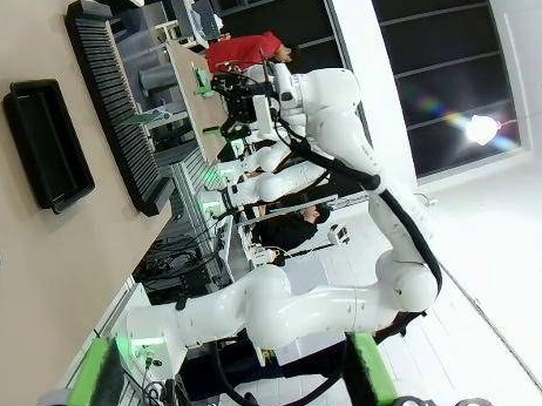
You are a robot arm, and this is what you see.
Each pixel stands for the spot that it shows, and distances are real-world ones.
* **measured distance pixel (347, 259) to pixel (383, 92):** 82.0 inches
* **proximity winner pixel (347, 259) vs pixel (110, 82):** pixel (110, 82)
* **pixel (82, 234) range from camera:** 24.5 inches
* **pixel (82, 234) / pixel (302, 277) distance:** 87.7 inches
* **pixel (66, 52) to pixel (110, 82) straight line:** 6.1 inches
